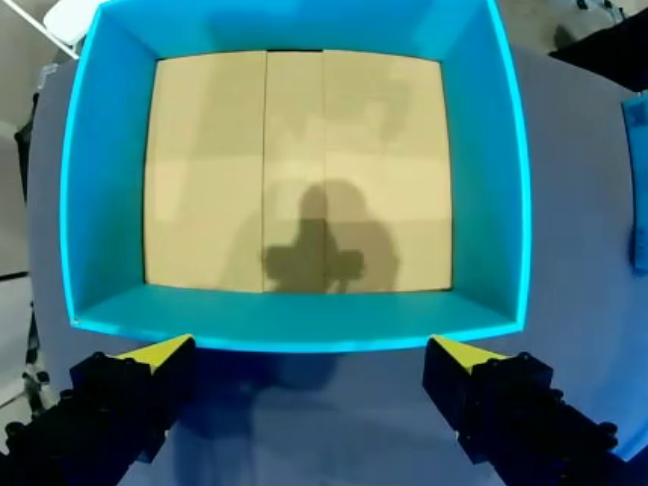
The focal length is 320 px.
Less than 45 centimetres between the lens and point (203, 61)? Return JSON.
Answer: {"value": true}
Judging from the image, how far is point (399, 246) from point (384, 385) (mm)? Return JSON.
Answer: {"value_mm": 172}
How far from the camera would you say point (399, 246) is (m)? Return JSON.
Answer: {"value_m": 0.343}
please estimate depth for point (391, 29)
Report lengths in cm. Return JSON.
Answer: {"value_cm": 27.4}
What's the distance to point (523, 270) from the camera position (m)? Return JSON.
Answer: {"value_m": 0.213}
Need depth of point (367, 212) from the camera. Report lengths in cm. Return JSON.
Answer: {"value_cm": 34.0}
